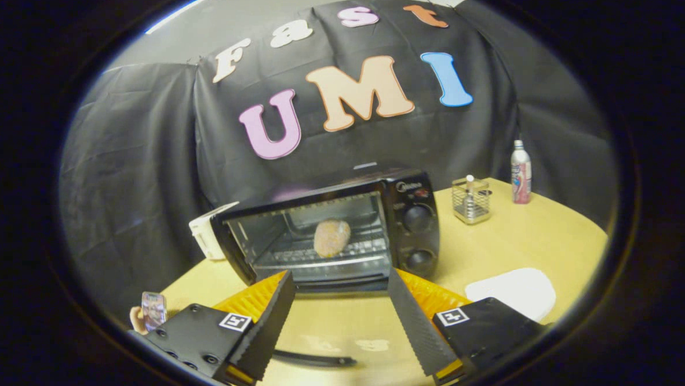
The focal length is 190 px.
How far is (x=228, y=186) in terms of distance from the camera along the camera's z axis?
81.6 cm

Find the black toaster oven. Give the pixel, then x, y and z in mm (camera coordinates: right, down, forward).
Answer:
(337, 228), at (-8, 66, 298)

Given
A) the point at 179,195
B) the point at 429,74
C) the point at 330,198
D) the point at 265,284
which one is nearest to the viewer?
the point at 265,284

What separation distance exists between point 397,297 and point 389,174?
0.166m

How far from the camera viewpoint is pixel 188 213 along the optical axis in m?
0.702

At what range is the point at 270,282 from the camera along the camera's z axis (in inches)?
4.57

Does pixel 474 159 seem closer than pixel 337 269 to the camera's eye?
No

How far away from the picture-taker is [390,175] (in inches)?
8.91

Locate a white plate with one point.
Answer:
(511,291)

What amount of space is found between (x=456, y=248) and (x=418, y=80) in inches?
26.80

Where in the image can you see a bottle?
(520,172)

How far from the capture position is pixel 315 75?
61.2 centimetres

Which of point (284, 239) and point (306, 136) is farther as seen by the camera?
point (306, 136)

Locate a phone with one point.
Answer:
[153,310]

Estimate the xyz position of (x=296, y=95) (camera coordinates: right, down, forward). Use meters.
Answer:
(-0.183, -0.448, 0.651)

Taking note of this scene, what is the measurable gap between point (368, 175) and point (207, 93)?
1088 mm

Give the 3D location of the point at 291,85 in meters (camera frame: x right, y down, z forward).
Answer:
(-0.209, -0.510, 0.642)

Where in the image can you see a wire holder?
(472, 200)

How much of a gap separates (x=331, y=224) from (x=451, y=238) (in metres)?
0.263

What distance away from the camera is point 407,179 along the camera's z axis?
0.205 meters

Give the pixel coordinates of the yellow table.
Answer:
(505, 246)

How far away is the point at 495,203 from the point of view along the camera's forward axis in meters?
0.429

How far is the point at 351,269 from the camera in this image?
29.3 cm
